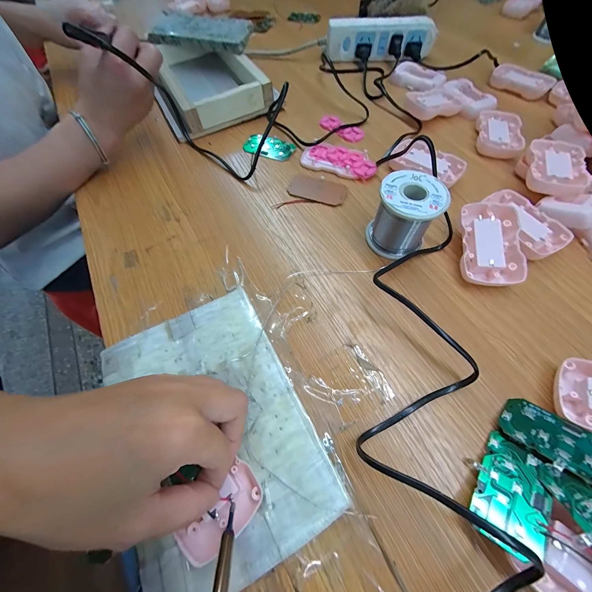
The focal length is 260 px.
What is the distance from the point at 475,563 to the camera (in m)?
0.178

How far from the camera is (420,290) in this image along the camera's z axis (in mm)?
262

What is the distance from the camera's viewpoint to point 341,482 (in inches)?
7.36

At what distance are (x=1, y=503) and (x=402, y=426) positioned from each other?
22.5 cm

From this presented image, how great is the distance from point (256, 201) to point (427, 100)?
31.9 centimetres

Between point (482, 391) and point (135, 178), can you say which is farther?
point (135, 178)

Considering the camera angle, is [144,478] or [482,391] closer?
[144,478]

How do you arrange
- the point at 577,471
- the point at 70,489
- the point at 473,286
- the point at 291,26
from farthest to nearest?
the point at 291,26
the point at 473,286
the point at 577,471
the point at 70,489

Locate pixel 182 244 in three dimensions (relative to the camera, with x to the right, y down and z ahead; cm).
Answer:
(-13.2, -6.0, 30.0)

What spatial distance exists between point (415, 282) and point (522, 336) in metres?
0.106

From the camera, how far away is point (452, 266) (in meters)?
0.277

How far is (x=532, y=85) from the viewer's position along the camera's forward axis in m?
0.423

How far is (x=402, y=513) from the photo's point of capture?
18.2 cm

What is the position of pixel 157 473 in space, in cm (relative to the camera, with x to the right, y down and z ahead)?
(-6.1, 7.8, 11.4)

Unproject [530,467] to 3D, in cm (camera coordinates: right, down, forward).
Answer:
(16.5, 12.0, 18.1)

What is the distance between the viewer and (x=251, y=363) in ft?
0.739

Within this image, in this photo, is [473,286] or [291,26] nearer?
[473,286]

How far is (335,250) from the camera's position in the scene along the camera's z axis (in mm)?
291

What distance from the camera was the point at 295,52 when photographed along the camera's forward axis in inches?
20.43

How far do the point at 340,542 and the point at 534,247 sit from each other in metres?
0.327

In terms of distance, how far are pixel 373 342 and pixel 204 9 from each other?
99.6cm

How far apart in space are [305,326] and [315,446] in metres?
0.101

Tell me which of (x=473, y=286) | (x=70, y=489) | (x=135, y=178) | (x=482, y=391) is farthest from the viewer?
(x=135, y=178)
